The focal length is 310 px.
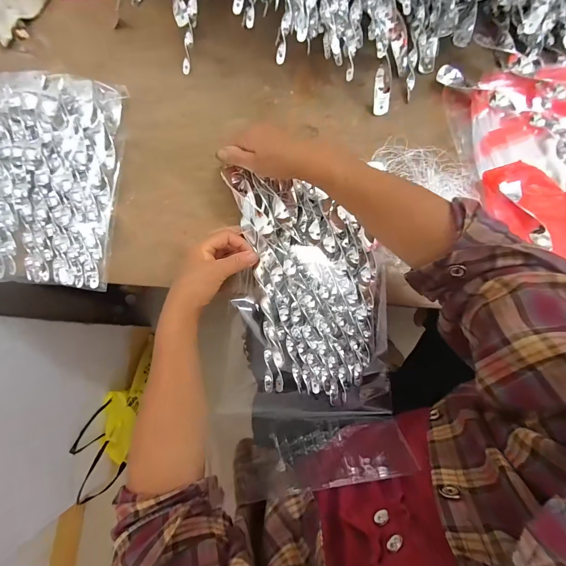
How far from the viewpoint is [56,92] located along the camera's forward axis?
0.438m

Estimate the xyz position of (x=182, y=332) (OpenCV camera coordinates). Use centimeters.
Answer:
(-11.3, 5.5, 35.3)

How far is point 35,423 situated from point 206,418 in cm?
54.8

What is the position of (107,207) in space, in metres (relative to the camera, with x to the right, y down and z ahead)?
(-0.247, -0.107, 0.442)

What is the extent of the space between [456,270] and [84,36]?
0.676m

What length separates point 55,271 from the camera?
423 mm

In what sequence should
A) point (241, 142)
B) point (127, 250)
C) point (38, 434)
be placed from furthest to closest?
point (38, 434), point (127, 250), point (241, 142)

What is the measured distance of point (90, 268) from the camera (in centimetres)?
42.5

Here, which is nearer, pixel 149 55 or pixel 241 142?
pixel 241 142

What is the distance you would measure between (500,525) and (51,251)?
53.7 centimetres

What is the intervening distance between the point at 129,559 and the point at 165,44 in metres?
0.663

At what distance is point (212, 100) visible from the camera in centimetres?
49.4

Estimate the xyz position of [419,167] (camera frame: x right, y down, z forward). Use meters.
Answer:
(0.201, -0.170, 0.459)

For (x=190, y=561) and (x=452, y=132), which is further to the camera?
(x=452, y=132)

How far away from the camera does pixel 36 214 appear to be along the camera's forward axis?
43.1cm

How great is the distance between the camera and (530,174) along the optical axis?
43.7cm

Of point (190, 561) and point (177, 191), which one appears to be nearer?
point (190, 561)

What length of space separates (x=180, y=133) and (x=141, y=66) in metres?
0.134

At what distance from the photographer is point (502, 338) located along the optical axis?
0.738 ft

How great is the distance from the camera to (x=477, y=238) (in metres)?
0.269

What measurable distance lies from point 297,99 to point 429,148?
21.5 centimetres

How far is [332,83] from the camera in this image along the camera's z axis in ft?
1.618

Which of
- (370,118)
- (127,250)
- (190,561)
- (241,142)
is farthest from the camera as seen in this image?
(370,118)
